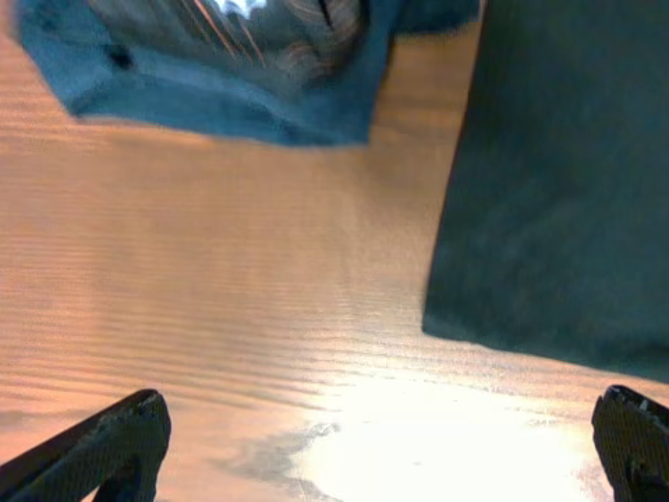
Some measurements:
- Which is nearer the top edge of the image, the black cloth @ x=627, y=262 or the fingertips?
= the black cloth @ x=627, y=262
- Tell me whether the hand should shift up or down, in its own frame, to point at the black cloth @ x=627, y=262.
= down
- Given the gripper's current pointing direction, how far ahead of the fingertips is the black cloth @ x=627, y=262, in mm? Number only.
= 179
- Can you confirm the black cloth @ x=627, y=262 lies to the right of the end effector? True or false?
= true
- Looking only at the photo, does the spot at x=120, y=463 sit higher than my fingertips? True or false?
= false
